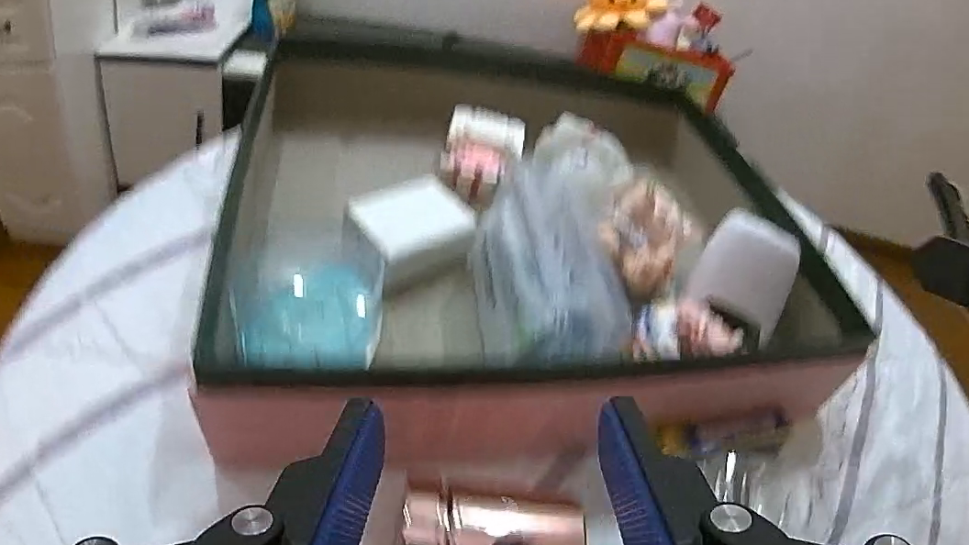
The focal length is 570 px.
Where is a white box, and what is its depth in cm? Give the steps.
Position in the image: (414, 228)
Edges: (396, 186), (439, 275)
Size in pixels = sqrt((439 - 396)^2 + (275 - 186)^2) = 99 px
Real size ≈ 4.6 cm
Depth = focal length * real size / size in pixels = 570 * 4.6 / 99 = 26.5 cm
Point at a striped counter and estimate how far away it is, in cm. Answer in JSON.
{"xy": [71, 396], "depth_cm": 16.8}
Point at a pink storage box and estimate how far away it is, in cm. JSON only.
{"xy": [501, 418], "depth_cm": 17.9}
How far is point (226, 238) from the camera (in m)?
0.188
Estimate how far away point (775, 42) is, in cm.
135.5
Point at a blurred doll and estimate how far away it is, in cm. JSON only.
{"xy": [647, 235], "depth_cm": 26.7}
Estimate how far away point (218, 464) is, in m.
0.171
